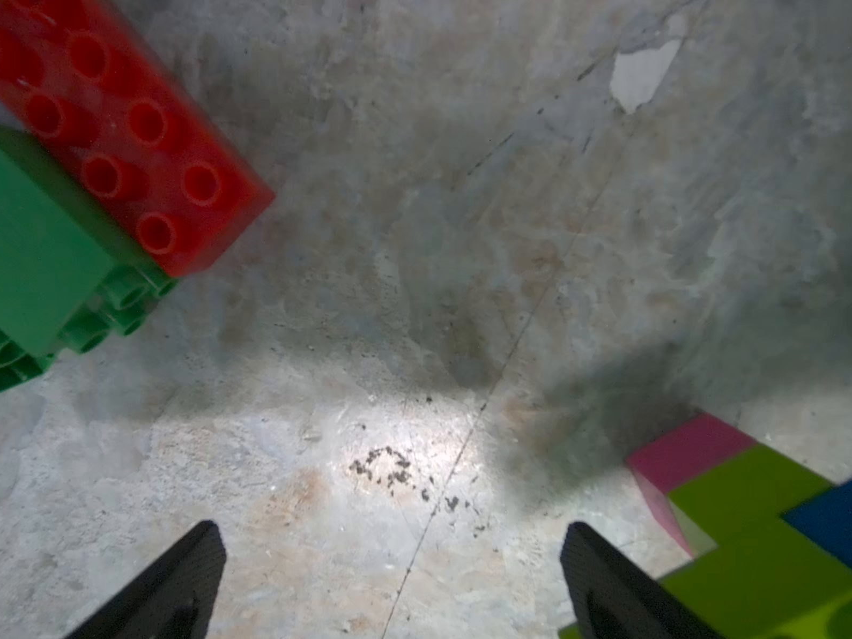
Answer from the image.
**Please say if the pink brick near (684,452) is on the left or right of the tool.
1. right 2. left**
1

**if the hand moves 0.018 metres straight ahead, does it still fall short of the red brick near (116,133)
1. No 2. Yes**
2

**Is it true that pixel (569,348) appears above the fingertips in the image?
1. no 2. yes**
2

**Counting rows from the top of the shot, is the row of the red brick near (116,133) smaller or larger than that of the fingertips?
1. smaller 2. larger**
1

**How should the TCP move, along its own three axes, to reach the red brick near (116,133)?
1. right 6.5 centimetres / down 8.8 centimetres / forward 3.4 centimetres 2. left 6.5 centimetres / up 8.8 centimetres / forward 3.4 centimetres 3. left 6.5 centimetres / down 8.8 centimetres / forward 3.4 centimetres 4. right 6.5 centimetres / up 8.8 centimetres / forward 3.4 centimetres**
2

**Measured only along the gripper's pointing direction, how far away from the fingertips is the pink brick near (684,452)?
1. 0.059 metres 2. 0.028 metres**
2

